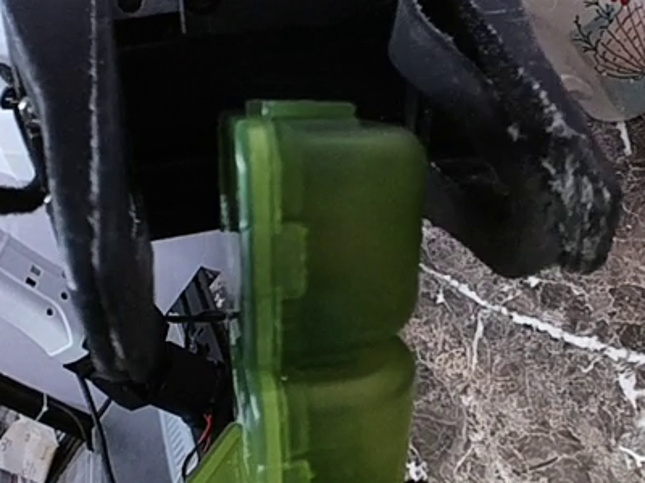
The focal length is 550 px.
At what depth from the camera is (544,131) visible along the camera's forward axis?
2.98 inches

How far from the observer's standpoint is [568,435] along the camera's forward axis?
0.251 meters

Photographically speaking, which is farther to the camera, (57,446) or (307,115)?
(57,446)

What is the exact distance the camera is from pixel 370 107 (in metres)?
0.130

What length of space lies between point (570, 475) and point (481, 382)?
8.4cm

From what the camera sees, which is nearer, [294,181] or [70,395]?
[294,181]

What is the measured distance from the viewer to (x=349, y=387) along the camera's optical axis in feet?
0.206

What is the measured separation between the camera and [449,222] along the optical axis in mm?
113

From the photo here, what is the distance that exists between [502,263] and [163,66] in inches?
3.21

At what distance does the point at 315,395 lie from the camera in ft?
0.203

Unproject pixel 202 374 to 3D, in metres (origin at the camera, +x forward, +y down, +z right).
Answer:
(0.490, 0.122, -0.110)

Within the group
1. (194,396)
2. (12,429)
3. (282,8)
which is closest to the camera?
(282,8)

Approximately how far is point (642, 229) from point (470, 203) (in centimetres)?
23.0

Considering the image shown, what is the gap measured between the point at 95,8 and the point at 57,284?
0.363 meters

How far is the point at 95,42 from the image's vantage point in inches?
2.91

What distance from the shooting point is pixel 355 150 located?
2.34 inches

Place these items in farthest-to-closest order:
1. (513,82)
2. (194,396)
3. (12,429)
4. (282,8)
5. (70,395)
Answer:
(12,429) > (70,395) > (194,396) > (282,8) > (513,82)

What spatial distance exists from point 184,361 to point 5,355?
335 millimetres

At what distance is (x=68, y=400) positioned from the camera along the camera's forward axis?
2.264ft

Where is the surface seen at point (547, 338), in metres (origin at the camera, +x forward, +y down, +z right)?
(0.291, 0.055, 0.126)

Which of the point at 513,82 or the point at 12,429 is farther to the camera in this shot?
the point at 12,429

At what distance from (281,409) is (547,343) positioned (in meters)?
0.265

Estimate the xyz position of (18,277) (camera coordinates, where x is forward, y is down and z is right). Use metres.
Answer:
(0.371, 0.028, -0.227)
